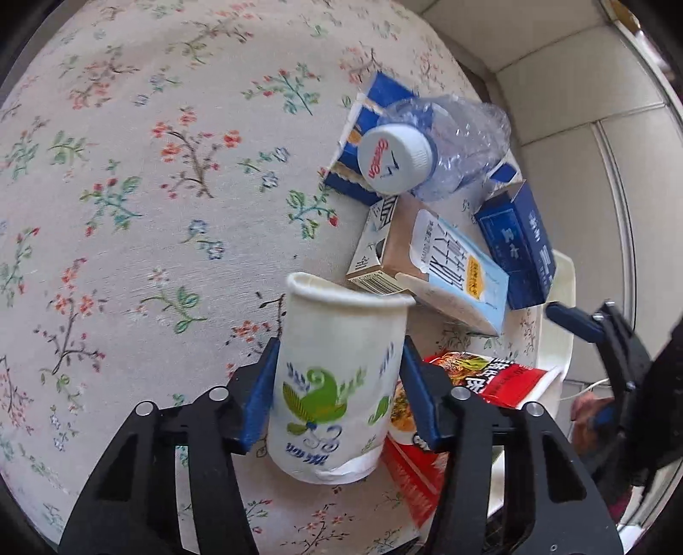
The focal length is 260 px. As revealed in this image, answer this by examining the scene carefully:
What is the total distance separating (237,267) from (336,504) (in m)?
0.172

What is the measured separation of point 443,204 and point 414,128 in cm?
9.9

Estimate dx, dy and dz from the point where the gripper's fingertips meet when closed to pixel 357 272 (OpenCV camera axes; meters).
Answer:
(0.008, -0.038, 0.003)

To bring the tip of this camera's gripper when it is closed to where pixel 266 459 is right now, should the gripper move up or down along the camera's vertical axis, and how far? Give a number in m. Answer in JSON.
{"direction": "down", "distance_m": 0.067}

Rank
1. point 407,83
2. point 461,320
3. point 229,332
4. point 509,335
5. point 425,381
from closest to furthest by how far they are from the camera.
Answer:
point 425,381 → point 229,332 → point 461,320 → point 407,83 → point 509,335

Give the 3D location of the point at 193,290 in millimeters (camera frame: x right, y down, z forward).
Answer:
(-70, 5, 110)

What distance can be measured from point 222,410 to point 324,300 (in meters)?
0.050

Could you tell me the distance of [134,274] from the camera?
0.316 feet

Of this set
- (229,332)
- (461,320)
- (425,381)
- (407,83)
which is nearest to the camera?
(425,381)

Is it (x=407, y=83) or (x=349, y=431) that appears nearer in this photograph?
(x=349, y=431)

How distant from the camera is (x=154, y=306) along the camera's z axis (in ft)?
0.330

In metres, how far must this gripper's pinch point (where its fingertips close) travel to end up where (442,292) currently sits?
0.060

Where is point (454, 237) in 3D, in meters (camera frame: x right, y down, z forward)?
(0.067, -0.025, 0.145)

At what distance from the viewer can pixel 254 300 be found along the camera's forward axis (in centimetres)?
12.3

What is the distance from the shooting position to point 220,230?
0.384 feet

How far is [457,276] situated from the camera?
0.468 feet

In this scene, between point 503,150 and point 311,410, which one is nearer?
point 311,410

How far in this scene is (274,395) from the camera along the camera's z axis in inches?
3.67

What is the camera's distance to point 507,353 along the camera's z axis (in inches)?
8.89

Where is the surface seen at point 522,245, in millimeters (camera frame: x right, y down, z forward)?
(154, -29, 184)

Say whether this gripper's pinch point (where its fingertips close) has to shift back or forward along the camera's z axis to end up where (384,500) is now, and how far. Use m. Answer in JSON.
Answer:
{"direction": "forward", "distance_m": 0.022}

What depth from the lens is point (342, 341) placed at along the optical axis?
3.37 inches

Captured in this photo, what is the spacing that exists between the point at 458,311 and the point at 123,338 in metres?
0.180

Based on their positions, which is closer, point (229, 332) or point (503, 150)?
point (229, 332)

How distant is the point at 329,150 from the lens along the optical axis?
0.145m

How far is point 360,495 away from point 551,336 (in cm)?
46.9

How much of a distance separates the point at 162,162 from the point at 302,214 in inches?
3.28
